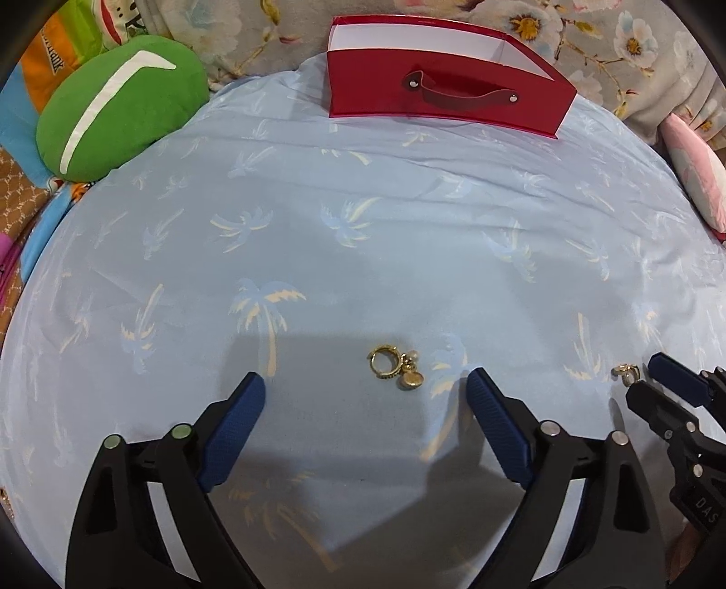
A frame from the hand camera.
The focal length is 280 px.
The offset in depth of point (175, 146) relative to the red box at pixel (445, 98) is 2 inches.
Along the camera's viewing axis, point (525, 363) is 5 inches out.
The distance between the lens and point (301, 102) is 12 inches.
The distance between the lens and point (601, 254) is 6 inches.
The camera is separated from point (459, 306) by 5 inches.
The Euclidean distance from the red box at pixel (445, 98) to point (348, 141) measures 5 inches.
The distance between the camera and point (348, 141) comes out to 10 inches.
